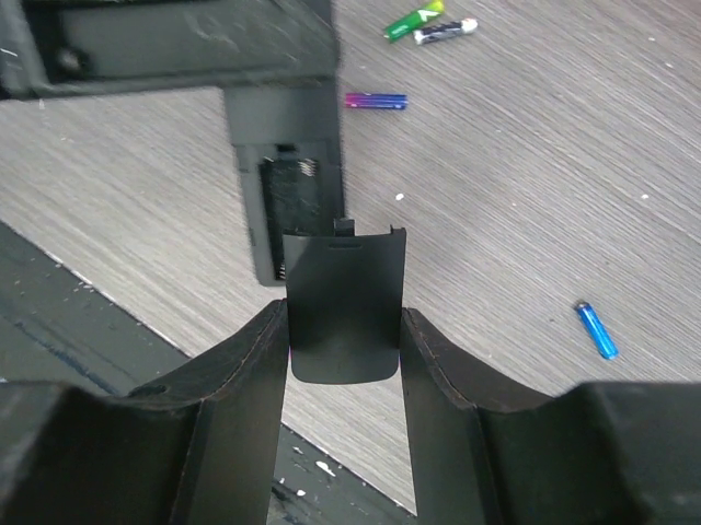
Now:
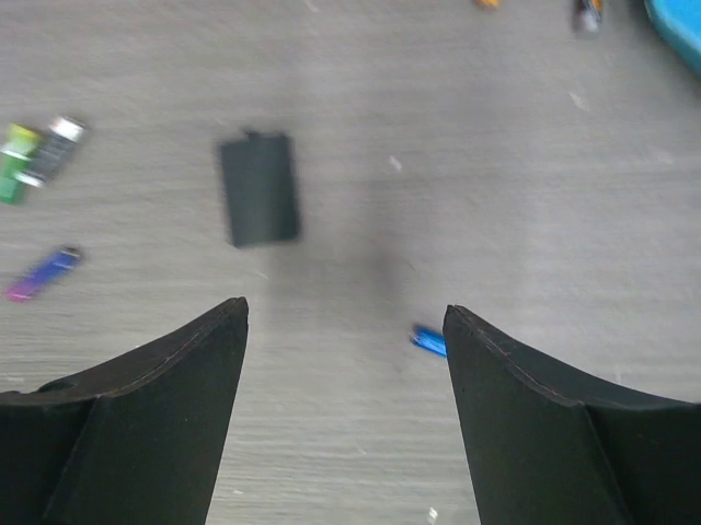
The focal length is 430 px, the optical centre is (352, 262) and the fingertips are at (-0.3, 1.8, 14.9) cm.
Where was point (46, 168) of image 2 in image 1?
[430, 34]
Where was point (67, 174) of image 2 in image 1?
[437, 47]
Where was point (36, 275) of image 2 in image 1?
[369, 97]
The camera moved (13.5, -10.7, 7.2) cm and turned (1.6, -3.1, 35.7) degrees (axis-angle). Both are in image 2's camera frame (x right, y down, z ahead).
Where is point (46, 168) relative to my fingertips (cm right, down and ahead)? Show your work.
In image 1: (430, 34)
Lens distortion: small
With the camera's turn undone = (430, 34) rotated by (-1.6, 3.1, -35.7) degrees = (308, 39)
Disparity in x = 308 - 46 = 262 px
Pixels from centre = 308 - 352 = -44 px
Depth = (focal length * move right - pixels from centre * move ahead) / disparity = (430 * 13.5 - (-44) * 7.2) / 262 = (5805 - (-316.8)) / 262 = 6121.8 / 262 = 23.4 cm
Right of the camera ≈ -16.9 cm
Down from the camera ≈ -5.1 cm
Offset = (right, down, depth) - fingertips = (-16.9, -5.1, 23.4) - (-0.3, 1.8, 14.9) = (-16.6, -6.9, 8.5) cm
Between the fingers? no
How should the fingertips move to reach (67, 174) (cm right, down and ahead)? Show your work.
In image 1: (437, 47)
Lens distortion: small
With the camera's turn undone = (437, 47) rotated by (-1.6, 3.1, -35.7) degrees = (321, 44)
Disparity in x = 321 - 67 = 254 px
Pixels from centre = 321 - 352 = -31 px
Depth = (focal length * move right - pixels from centre * move ahead) / disparity = (430 * 13.5 - (-31) * 7.2) / 254 = (5805 - (-223.2)) / 254 = 6028.2 / 254 = 23.7 cm
Right of the camera ≈ -15.9 cm
Down from the camera ≈ -4.9 cm
Offset = (right, down, depth) - fingertips = (-15.9, -4.9, 23.7) - (-0.3, 1.8, 14.9) = (-15.6, -6.7, 8.8) cm
Between the fingers? no
